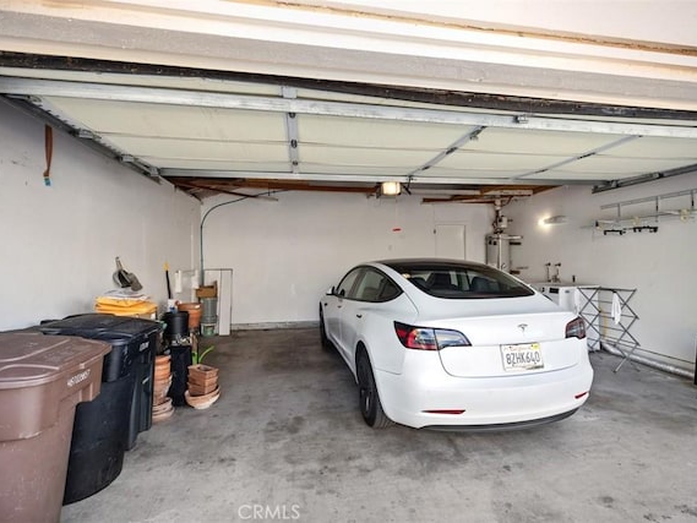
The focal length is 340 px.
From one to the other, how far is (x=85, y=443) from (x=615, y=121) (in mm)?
3973

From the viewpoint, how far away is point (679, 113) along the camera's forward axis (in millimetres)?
2162

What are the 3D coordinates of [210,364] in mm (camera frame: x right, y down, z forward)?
(-1766, 1324, 4447)

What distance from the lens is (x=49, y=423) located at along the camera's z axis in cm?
151

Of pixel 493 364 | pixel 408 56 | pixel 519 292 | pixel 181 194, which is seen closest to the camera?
pixel 408 56

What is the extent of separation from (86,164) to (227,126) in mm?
1551

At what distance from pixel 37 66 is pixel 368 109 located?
169 cm

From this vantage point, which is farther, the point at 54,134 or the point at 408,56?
the point at 54,134

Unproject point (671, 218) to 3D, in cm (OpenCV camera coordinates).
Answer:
(395, -52, 391)

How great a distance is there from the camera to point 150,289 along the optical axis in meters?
4.24

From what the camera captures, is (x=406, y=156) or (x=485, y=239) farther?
(x=485, y=239)

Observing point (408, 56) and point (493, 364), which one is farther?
point (493, 364)

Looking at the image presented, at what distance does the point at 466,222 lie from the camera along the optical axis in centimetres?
741

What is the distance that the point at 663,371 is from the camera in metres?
3.82

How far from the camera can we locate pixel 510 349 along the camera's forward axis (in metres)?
2.01

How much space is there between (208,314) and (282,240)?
190 cm

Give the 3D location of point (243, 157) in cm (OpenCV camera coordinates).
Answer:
(-101, -101, 334)

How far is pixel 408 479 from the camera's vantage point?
2.00 m

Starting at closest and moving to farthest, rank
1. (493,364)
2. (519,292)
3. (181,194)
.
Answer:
(493,364), (519,292), (181,194)

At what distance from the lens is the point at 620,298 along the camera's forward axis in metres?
4.34

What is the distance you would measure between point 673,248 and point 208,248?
7169 millimetres

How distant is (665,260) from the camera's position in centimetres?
398

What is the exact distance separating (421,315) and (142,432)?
2291mm
